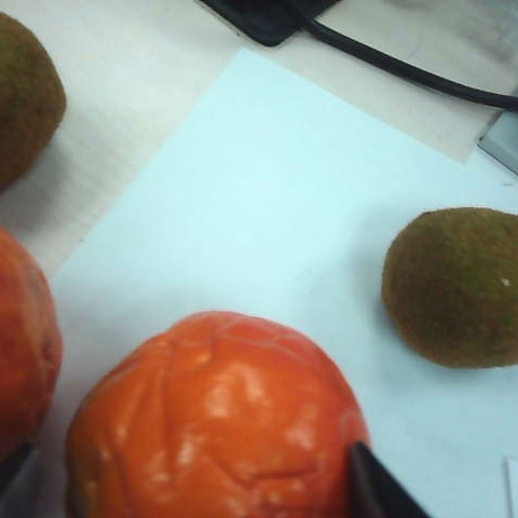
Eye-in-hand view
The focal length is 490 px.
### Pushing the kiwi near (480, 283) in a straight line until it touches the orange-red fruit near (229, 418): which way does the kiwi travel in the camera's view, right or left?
left

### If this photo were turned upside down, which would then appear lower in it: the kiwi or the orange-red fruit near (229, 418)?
the kiwi

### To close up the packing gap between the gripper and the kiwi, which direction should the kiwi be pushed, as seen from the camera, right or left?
left

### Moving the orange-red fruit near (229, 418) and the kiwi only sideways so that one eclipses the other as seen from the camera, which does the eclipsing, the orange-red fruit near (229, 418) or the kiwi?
the orange-red fruit

